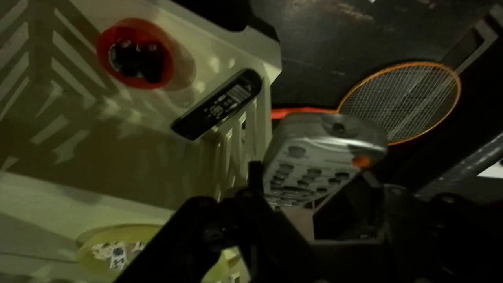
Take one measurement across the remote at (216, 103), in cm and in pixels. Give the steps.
Real size ≈ 6.0 cm
Opposite edges: (210, 94), (227, 117)
Size in pixels = sqrt((227 - 210)^2 + (117 - 94)^2) = 29 px
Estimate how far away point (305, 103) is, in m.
0.728
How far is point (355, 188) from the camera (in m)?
0.152
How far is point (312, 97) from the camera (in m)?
0.712
